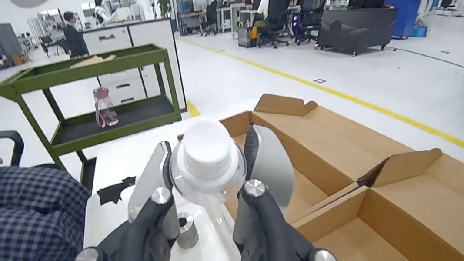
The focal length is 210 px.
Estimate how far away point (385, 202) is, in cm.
29.1
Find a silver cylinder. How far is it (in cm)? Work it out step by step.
Location: (188, 237)
Edge pixels: (187, 213), (187, 249)
Apparent size = 249 - 213 = 36 px
Physical size: about 6.1 cm
Depth = focal length * physical size / apparent size = 210 * 6.1 / 36 = 35.6 cm
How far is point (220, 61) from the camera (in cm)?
367.6
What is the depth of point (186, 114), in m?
2.121
